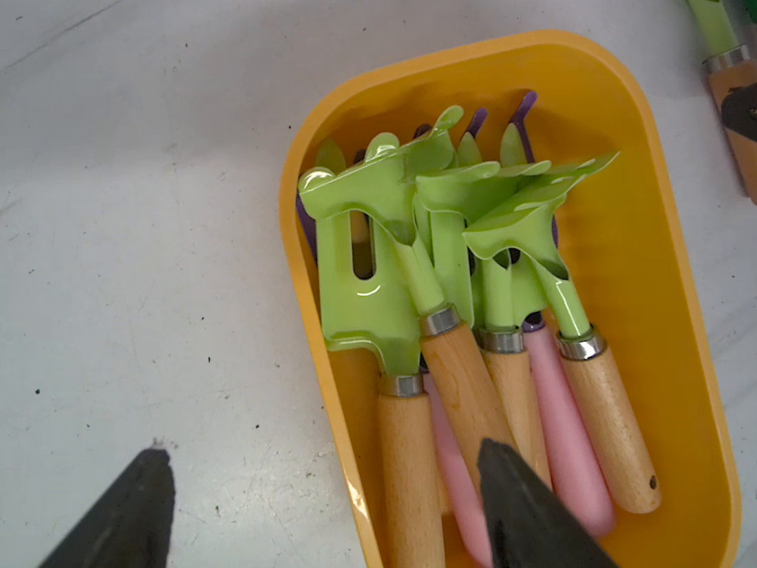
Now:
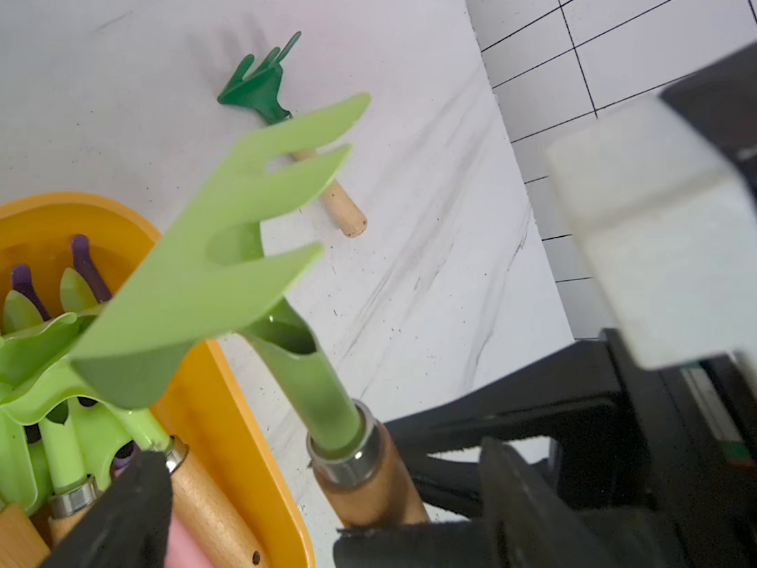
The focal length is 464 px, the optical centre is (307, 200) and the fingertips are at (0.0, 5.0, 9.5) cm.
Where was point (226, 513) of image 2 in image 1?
[631, 423]
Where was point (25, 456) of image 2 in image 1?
[467, 286]
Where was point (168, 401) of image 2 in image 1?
[575, 287]
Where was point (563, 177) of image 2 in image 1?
out of view
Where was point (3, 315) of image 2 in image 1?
[459, 153]
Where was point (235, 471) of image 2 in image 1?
[644, 387]
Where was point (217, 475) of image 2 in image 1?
[625, 383]
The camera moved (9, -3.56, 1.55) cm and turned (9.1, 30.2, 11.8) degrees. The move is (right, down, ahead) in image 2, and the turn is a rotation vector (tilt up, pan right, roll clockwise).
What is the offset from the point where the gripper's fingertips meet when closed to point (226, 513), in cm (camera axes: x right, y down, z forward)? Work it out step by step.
Match in image 1: (631, 423)
Lens distortion: small
Corrected for the turn = (631, 423) rotated by (-9.1, -30.2, -11.8) degrees = (395, 423)
Parallax in x = 395 - 226 = 169 px
Pixels from centre = 395 - 307 = 88 px
Depth = (focal length · move right - pixels from centre · move ahead) / parallax = (464 · 9 - 88 · 1.55) / 169 = (4176 - 136.4) / 169 = 4039.6 / 169 = 23.9 cm
Right of the camera ≈ -4.2 cm
Down from the camera ≈ 15.1 cm
Offset = (right, down, depth) - fingertips = (-4.2, 15.1, 23.9) - (0.0, 5.0, 9.5) = (-4.2, 10.1, 14.4) cm
Would the fingertips close on that exact spot? no
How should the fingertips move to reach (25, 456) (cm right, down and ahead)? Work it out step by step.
Match in image 1: (467, 286)
Lens distortion: small
Corrected for the turn = (467, 286) rotated by (-9.1, -30.2, -11.8) degrees = (240, 351)
Parallax in x = 240 - 25 = 215 px
Pixels from centre = 240 - 307 = -67 px
Depth = (focal length · move right - pixels from centre · move ahead) / parallax = (464 · 9 - (-67) · 1.55) / 215 = (4176 - (-103.85)) / 215 = 4279.85 / 215 = 19.9 cm
Right of the camera ≈ -12.2 cm
Down from the camera ≈ 10.3 cm
Offset = (right, down, depth) - fingertips = (-12.2, 10.3, 19.9) - (0.0, 5.0, 9.5) = (-12.2, 5.3, 10.4) cm
Would the fingertips close on that exact spot? no
